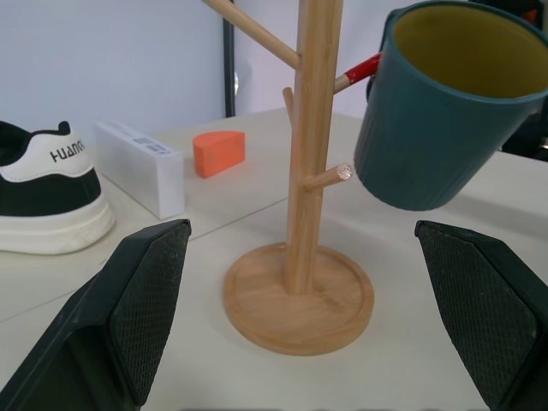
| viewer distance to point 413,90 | 152 millimetres |
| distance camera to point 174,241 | 87 millimetres |
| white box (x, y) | 140,167 |
